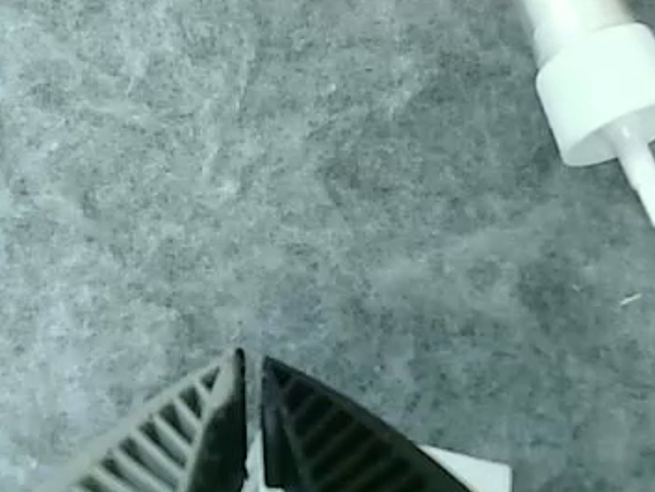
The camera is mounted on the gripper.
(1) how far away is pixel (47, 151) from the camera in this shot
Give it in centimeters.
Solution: 18.8 cm.
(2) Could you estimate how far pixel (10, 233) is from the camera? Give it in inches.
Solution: 7.2 in.
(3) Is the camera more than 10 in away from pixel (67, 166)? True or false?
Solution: False.
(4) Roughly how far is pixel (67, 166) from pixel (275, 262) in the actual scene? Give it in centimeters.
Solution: 5.1 cm.
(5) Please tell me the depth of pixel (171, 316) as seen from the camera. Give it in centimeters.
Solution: 17.8 cm.
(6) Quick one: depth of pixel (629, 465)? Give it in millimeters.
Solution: 171 mm.
